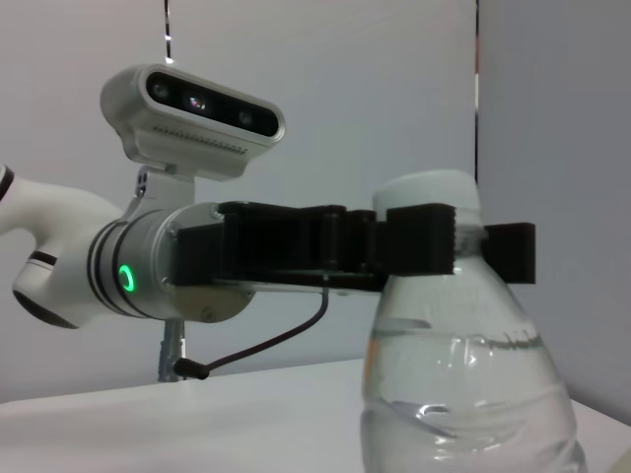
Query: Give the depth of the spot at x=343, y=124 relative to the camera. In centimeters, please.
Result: 76.1 cm from the camera.
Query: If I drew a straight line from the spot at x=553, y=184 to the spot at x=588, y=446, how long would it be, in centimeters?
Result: Close to 29.0 cm.
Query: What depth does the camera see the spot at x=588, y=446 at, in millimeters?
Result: 528 mm.
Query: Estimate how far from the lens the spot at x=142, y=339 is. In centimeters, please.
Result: Roughly 72.4 cm.
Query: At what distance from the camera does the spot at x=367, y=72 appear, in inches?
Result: Estimated at 30.0 in.
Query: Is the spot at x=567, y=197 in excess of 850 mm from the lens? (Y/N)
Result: N.
